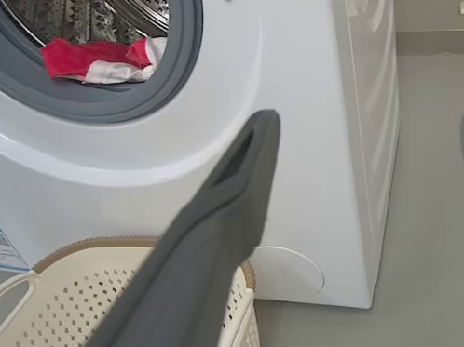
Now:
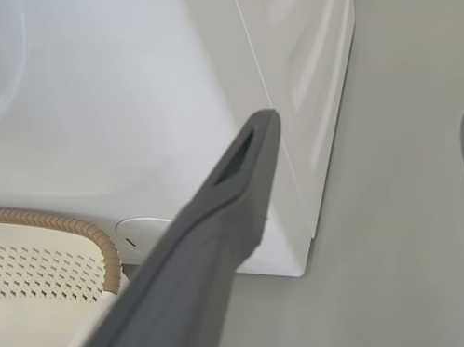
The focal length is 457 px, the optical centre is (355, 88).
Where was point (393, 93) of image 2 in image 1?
[433, 180]
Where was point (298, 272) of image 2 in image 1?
[367, 305]
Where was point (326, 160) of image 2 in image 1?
[383, 226]
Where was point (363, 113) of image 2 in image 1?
[410, 194]
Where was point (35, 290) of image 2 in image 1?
hidden
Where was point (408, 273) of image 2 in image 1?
[450, 312]
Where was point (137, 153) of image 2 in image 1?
[281, 191]
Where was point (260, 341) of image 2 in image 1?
out of view
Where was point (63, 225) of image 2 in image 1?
hidden
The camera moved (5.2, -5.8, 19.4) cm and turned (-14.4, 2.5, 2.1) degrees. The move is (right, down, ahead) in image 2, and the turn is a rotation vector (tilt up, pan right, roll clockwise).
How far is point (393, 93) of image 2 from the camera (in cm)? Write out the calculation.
In image 1: (433, 180)
Lens distortion: small
Without the rotation = (433, 180) rotated by (14.4, -2.5, -2.1) degrees = (412, 61)
Disparity in y = 61 - 93 = -32 px
Pixels from centre = 61 - 88 = -27 px
Depth = (focal length * move down - pixels from centre * move ahead) / disparity = (457 * (-5.8) - (-27) * 19.4) / (-32) = (-2650.6 - (-523.8)) / (-32) = -2126.8 / (-32) = 66.5 cm
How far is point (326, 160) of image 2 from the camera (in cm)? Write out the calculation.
In image 1: (383, 226)
Lens distortion: small
Without the rotation = (383, 226) rotated by (14.4, -2.5, -2.1) degrees = (365, 106)
Disparity in y = 106 - 160 = -54 px
Pixels from centre = 106 - 88 = 18 px
Depth = (focal length * move down - pixels from centre * move ahead) / disparity = (457 * (-5.8) - 18 * 19.4) / (-54) = (-2650.6 - 349.2) / (-54) = -2999.8 / (-54) = 55.6 cm
